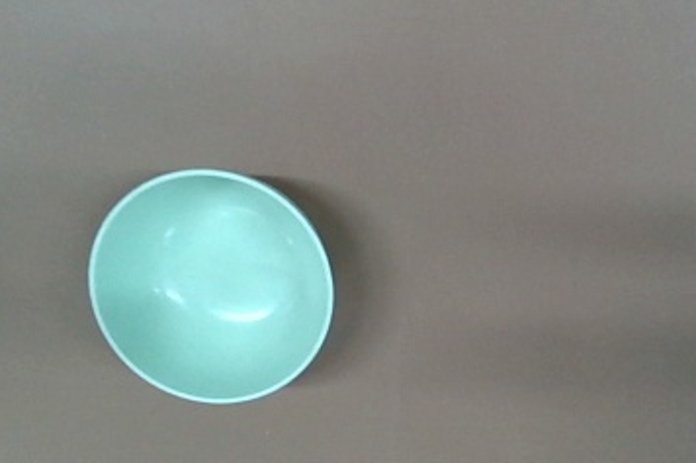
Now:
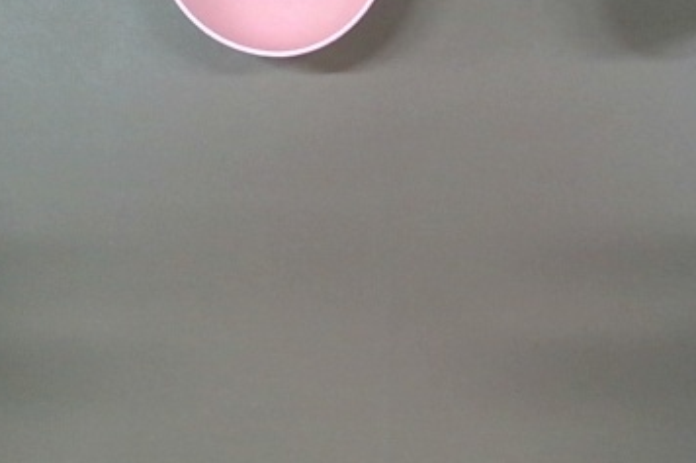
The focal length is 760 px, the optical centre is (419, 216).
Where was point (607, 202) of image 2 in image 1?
[670, 126]
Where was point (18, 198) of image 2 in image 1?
out of view
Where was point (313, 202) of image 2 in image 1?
[335, 102]
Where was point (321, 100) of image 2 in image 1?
out of view
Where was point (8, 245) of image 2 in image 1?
out of view
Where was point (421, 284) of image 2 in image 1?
[450, 204]
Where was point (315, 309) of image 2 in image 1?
[329, 225]
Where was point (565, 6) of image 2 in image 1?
out of view
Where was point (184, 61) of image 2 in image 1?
out of view
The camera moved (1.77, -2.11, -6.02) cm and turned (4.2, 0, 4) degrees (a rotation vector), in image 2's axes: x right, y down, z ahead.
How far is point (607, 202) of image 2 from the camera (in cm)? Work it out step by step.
Same point in image 1: (670, 126)
Lens distortion: small
Corrected for the turn = (670, 126) rotated by (-4.2, 0, -4) degrees = (663, 165)
Disparity in x = 663 − 607 = 56 px
Pixels from centre = 663 − 419 = 244 px
Depth = (focal length × move right − pixels from centre × move ahead) ÷ disparity = (760 × 1.77 − 244 × (-6.02)) ÷ 56 = (1345.2 − (-1468.88)) ÷ 56 = 2814.08 ÷ 56 = 50.3 cm
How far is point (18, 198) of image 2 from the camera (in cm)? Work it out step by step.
Same point in image 1: out of view, so can't triangulate
Depth by eye ≈ 50.4 cm
